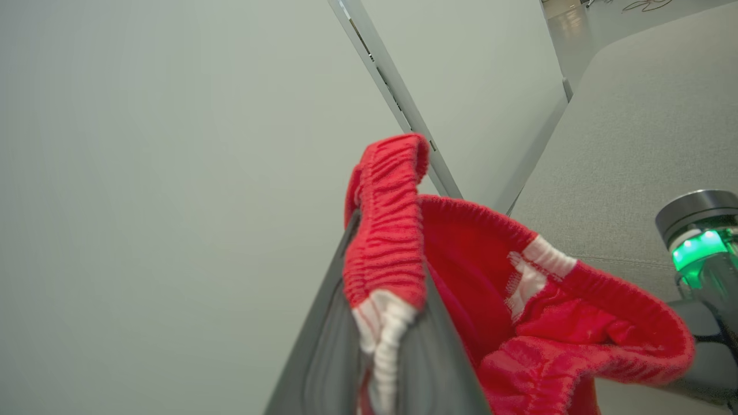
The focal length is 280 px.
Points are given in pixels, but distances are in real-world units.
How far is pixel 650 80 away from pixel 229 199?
1.041 meters

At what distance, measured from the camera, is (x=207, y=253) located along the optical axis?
0.459 meters

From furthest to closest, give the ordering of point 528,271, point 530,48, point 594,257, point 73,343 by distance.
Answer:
point 530,48, point 594,257, point 73,343, point 528,271

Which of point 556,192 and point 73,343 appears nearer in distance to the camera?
point 73,343

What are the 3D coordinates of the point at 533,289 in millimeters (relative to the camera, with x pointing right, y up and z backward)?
(87, -50, -149)

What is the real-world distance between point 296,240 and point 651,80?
3.176ft

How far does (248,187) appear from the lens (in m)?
0.495

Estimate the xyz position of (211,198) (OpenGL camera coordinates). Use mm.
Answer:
(-264, -3, -459)

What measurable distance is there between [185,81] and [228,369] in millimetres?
489

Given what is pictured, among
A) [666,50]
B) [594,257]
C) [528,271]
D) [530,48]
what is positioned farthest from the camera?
[530,48]

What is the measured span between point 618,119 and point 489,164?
331 millimetres

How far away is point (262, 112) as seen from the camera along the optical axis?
50.4 cm

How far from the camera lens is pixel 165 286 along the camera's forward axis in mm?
425

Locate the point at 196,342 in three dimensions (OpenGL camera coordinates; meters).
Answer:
(-0.289, -0.243, -0.451)

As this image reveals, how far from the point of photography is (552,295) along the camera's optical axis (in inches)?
5.82

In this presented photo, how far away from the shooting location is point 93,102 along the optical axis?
366mm

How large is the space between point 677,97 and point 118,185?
108.9cm

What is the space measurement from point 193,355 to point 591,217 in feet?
2.392

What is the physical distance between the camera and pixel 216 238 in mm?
466

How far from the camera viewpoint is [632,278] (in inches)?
15.93

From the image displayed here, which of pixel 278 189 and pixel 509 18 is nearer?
pixel 278 189

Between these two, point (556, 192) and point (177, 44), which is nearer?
point (177, 44)

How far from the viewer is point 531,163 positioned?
1025mm
